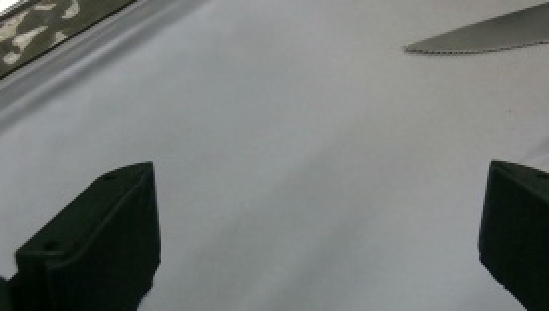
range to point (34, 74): 21.3 centimetres
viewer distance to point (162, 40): 22.0 centimetres
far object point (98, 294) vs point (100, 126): point (100, 126)
